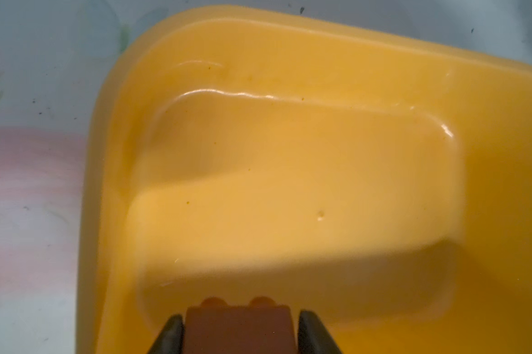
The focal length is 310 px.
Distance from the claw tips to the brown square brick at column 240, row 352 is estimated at 16 millimeters.
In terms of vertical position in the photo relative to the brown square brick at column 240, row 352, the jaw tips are further up.
